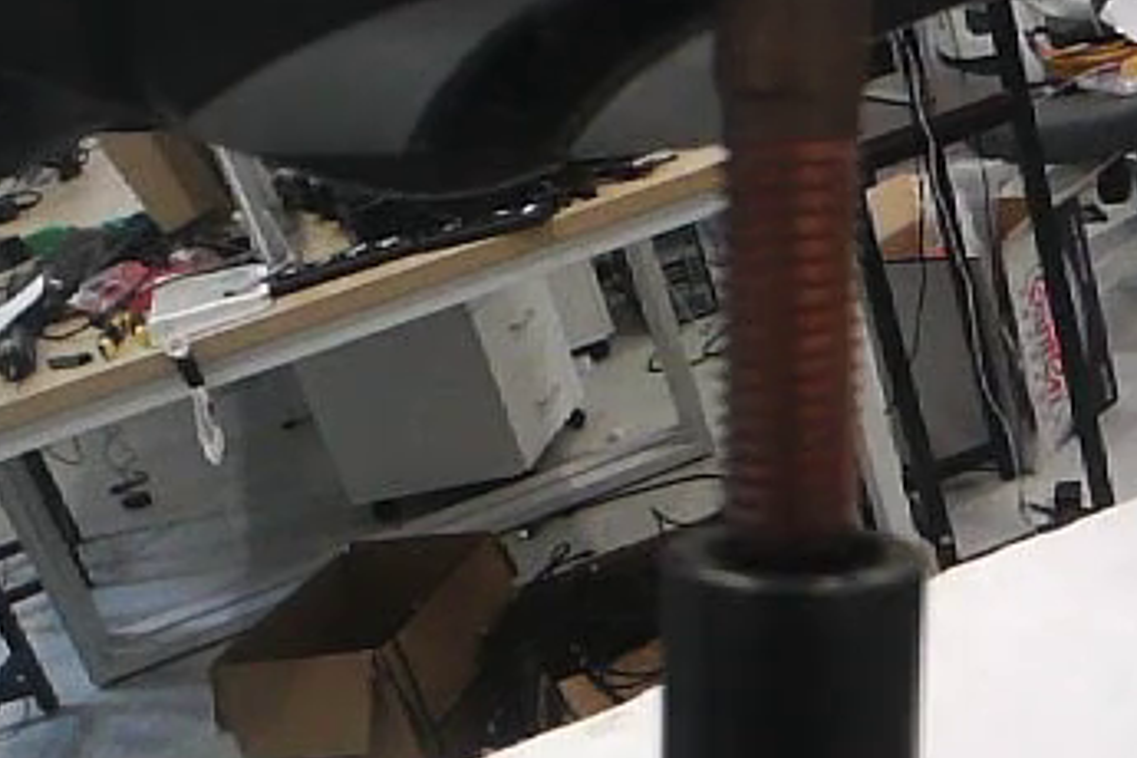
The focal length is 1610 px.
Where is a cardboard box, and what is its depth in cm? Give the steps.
Pixel: (341, 690)
Edges: (228, 730), (496, 618)
Size in pixels = sqrt((496 - 228)**2 + (730 - 618)**2) = 290 px
Real size ~ 36.1 cm
Depth = focal length * real size / size in pixels = 1610 * 36.1 / 290 = 200.4 cm
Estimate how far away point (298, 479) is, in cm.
350.6
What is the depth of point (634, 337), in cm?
371.3
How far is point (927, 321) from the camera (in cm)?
245.6
